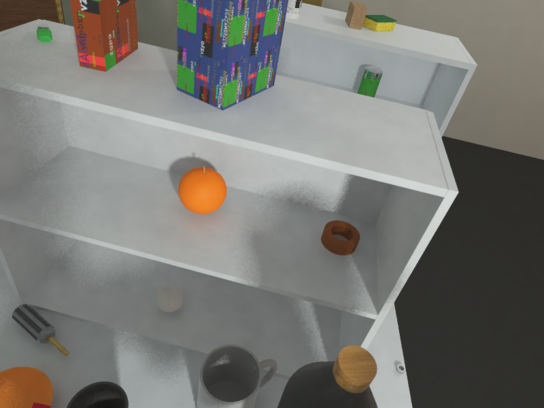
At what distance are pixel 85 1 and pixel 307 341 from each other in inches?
21.93

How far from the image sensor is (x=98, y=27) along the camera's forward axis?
39.4 centimetres

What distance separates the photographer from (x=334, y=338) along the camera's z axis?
0.657 meters

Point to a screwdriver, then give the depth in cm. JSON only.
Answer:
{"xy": [37, 326], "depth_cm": 57.0}

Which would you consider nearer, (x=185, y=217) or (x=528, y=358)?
(x=185, y=217)

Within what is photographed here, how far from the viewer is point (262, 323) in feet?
2.154

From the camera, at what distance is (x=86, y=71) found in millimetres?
415

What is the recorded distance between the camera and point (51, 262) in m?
0.667

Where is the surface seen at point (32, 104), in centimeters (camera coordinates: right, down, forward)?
(-32.7, -13.6, 53.0)

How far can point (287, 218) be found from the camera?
0.580 meters

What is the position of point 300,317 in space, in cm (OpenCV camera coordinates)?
(4.9, 19.9, 67.7)

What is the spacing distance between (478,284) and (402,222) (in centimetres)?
178.6

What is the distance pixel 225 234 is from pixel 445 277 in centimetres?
175.1

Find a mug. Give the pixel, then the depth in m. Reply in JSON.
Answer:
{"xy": [232, 377], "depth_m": 0.569}

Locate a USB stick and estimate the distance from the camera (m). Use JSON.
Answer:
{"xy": [44, 35], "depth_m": 0.454}

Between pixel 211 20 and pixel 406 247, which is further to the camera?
pixel 406 247

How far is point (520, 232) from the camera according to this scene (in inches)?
93.46

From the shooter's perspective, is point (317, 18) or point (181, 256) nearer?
point (181, 256)

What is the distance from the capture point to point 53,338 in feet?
1.872

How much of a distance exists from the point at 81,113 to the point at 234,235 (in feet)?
1.003
